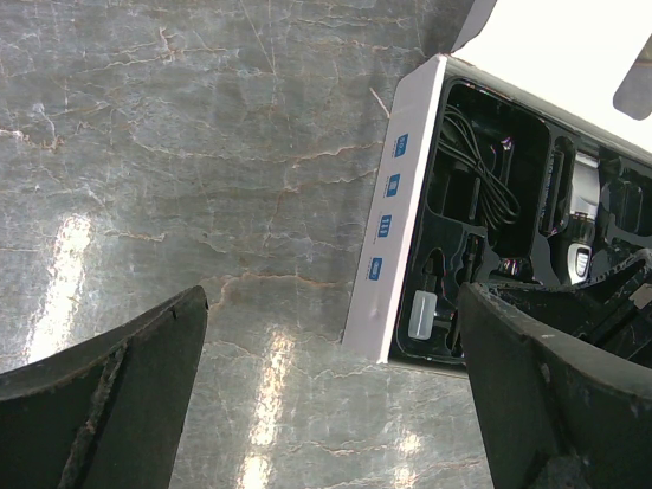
### How much deeper does the surface at (219, 33) sit in the image than the surface at (552, 422), in cm?
22.4 cm

### Let me know the depth of the box at (392, 210). Give it in cm.
31.3 cm

### what depth is the surface at (575, 244) at
Give it in cm.
36.2 cm

### If I'm looking through this camera, how far away is the surface at (602, 210), in cm?
37.8 cm

### Depth estimate for the surface at (223, 365), please. Give it in cm.
31.0 cm

